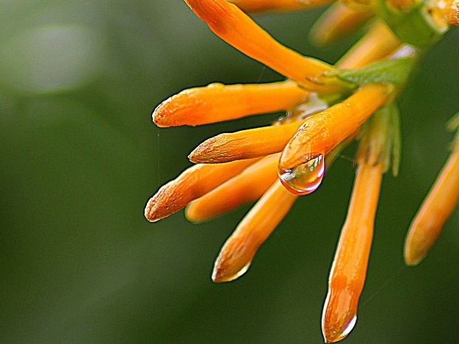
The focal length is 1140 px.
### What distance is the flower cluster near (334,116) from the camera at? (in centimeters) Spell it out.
Thirteen centimetres.

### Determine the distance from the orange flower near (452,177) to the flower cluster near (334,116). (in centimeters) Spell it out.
Two centimetres.

